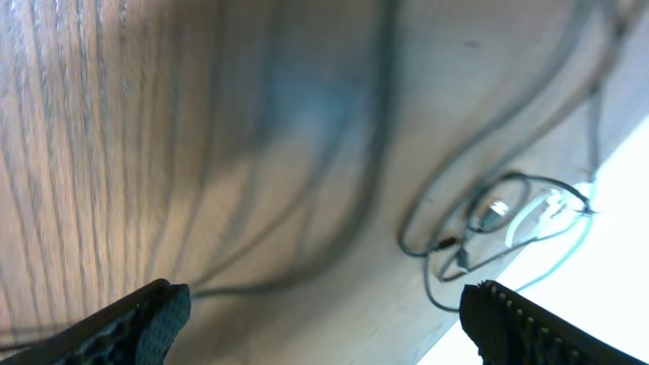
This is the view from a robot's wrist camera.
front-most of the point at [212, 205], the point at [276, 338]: point at [212, 205]
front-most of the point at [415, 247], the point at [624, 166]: point at [415, 247]
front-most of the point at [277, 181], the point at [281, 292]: point at [277, 181]
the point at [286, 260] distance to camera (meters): 0.22
